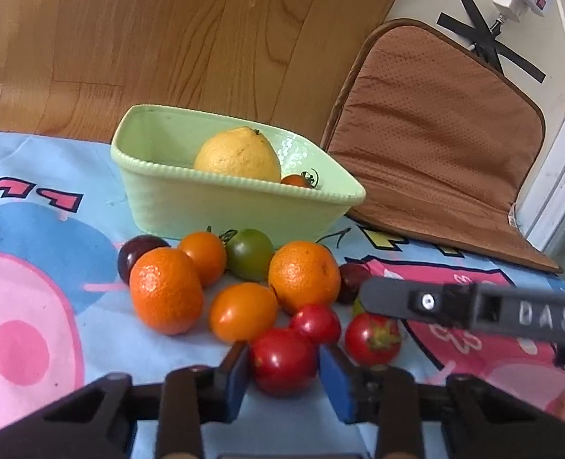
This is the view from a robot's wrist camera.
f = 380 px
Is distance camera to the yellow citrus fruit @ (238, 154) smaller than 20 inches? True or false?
True
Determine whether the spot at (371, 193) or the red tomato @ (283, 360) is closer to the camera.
The red tomato @ (283, 360)
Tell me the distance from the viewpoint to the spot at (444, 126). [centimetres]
About 44.8 centimetres
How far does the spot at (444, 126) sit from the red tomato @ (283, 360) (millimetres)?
About 420 millimetres
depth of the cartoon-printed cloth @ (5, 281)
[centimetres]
About 15.0 centimetres
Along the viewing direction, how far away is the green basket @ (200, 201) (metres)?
About 0.207 metres
